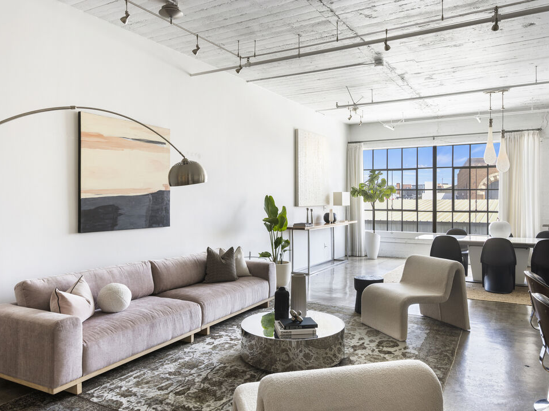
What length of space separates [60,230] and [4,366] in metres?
1.29

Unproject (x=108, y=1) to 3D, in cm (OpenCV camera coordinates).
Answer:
(-149, -185, 388)

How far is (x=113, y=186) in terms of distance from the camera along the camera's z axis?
4408 millimetres

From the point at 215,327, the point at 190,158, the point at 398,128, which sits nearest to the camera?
the point at 215,327

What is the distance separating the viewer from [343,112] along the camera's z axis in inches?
349

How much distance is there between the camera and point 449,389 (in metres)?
3.04

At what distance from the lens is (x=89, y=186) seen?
4.17m

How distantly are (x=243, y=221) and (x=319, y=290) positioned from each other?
154 cm

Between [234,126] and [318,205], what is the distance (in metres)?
3.11

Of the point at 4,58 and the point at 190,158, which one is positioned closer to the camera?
the point at 4,58

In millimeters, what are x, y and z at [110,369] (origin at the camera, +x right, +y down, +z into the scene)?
(-1292, 1297, 3390)

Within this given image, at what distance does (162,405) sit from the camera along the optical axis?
286cm

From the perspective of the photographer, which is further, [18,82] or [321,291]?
[321,291]

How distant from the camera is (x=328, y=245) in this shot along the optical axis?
9.12 meters

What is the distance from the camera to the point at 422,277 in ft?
15.0

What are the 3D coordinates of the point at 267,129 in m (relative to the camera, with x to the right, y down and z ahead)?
(-0.11, -1.27, 7.13)

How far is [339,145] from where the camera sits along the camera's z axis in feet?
32.6

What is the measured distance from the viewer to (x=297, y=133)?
26.0 feet

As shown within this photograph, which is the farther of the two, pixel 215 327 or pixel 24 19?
pixel 215 327

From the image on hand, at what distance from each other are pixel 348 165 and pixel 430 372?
907 cm

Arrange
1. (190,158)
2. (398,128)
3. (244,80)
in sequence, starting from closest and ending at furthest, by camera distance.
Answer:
1. (190,158)
2. (244,80)
3. (398,128)

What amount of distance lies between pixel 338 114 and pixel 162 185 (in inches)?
204

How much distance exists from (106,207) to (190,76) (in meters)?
2.09
